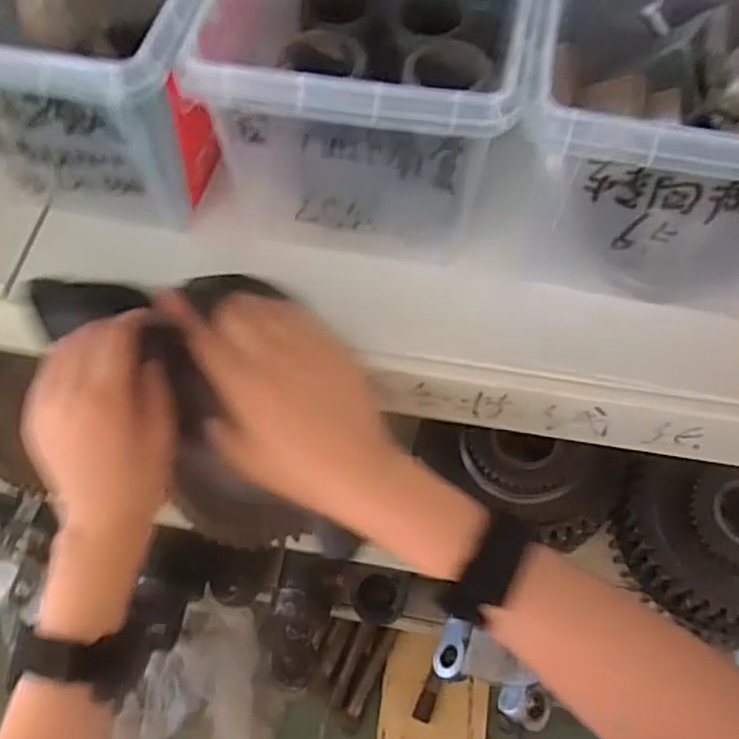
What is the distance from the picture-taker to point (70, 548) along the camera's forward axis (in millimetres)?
361

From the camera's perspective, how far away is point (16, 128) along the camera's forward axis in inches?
15.75

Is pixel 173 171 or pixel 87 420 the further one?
pixel 173 171

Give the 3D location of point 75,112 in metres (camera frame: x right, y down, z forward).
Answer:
(-0.153, -0.129, 0.379)

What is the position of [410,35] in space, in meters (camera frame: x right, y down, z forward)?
(0.022, -0.188, 0.447)

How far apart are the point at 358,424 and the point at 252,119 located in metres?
0.156

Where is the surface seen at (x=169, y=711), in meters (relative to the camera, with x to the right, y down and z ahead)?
(-0.368, 0.632, 1.170)

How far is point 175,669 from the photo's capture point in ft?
3.890

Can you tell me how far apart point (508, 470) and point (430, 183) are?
0.376 meters

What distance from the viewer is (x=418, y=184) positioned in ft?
1.249

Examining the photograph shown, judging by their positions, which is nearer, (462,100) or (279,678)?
(462,100)

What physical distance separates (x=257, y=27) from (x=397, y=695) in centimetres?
114.6

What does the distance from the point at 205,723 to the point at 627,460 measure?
0.926 metres

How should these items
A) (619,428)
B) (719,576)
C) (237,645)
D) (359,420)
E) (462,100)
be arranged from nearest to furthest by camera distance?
(462,100) < (359,420) < (619,428) < (719,576) < (237,645)

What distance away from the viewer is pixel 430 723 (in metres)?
1.225

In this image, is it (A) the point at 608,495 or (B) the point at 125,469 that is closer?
(B) the point at 125,469

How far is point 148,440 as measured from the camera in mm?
367

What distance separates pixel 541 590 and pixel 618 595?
0.119ft

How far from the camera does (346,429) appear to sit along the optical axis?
1.179 feet

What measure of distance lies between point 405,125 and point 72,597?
289 millimetres

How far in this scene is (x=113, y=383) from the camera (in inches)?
13.98

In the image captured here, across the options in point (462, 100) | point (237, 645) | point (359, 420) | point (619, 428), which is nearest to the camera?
point (462, 100)

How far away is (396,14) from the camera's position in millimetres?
455
